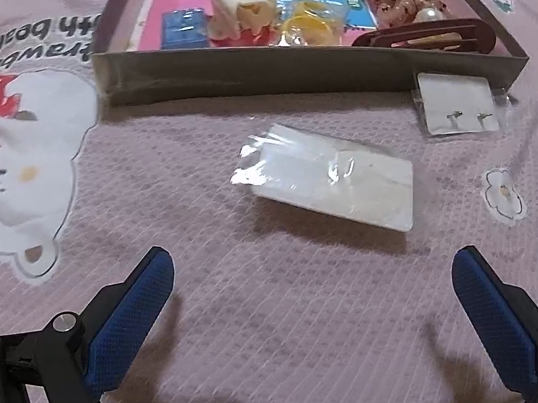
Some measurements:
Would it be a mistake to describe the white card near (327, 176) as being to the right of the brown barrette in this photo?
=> Yes.
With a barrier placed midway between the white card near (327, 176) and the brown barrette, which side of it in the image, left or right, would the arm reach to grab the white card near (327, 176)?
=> Left.
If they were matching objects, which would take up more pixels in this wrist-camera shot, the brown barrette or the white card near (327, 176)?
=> The white card.
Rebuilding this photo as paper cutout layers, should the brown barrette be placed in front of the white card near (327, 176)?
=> No.
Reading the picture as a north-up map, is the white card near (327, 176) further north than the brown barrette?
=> No.
